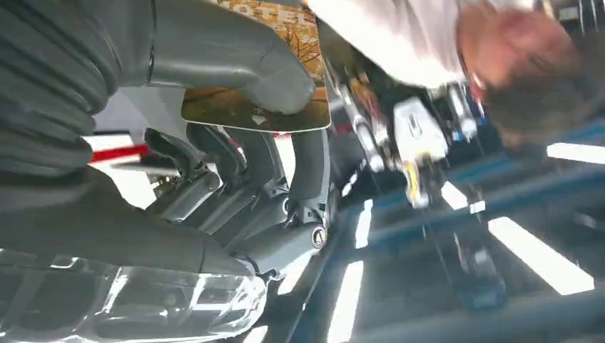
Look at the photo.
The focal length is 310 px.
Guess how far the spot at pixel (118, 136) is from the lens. approx. 261.3 centimetres
